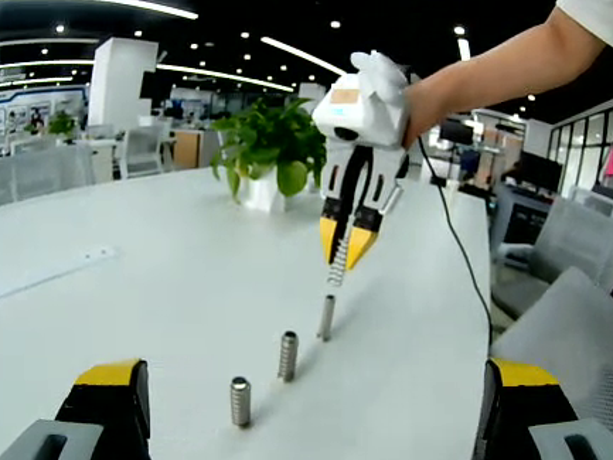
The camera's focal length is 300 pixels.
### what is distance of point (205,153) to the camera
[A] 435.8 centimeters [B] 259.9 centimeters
A

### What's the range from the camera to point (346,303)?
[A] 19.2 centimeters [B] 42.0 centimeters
B

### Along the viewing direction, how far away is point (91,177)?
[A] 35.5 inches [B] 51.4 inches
A

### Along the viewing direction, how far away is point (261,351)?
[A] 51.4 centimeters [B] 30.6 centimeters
B

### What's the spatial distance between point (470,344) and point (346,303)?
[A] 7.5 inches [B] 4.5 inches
A

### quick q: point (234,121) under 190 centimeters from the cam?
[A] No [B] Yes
B

